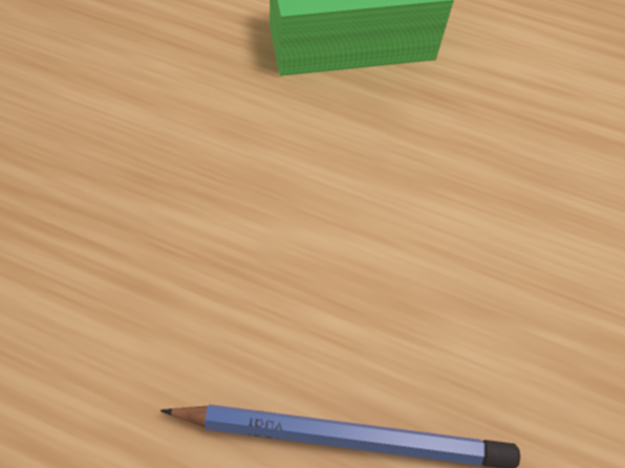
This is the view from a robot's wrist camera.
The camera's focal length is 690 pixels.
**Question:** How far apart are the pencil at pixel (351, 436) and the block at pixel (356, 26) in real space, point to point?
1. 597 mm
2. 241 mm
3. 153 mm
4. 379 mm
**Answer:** 3

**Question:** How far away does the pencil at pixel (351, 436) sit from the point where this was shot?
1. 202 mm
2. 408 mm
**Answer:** 1

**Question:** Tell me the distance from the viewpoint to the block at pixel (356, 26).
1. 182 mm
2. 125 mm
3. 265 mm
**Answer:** 3

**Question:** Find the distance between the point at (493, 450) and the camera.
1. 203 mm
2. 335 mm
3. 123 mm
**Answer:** 1

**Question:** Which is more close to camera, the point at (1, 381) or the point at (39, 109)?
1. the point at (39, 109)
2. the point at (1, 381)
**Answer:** 2

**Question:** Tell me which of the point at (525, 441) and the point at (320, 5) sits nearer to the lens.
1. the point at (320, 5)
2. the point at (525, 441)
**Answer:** 2

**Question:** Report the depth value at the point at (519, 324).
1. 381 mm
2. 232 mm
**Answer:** 2

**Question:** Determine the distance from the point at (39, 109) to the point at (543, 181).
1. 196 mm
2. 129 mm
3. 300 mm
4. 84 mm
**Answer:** 1

